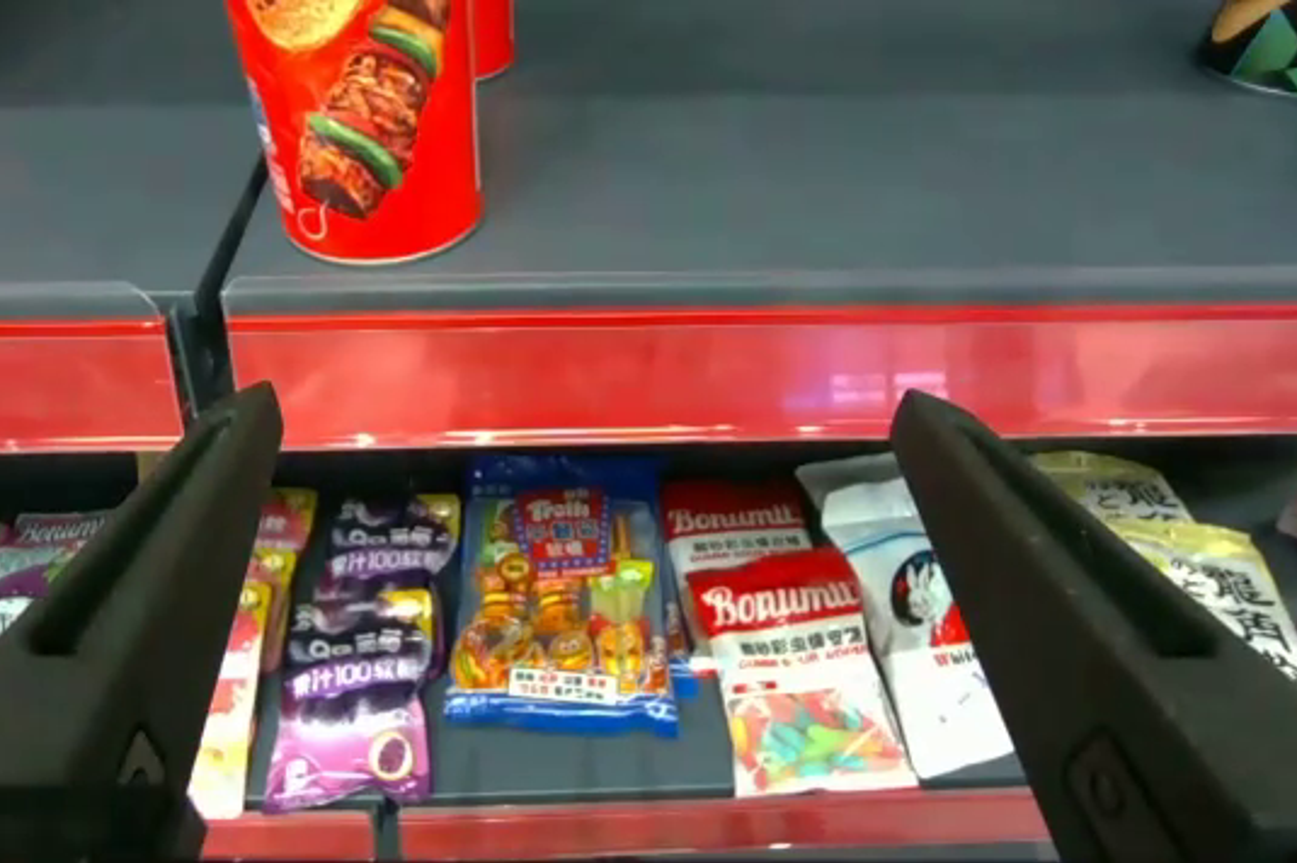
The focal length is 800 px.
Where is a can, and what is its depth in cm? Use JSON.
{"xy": [357, 64], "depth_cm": 20.3}
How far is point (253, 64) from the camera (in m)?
0.212
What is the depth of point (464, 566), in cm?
61.6
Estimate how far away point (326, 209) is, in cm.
23.4
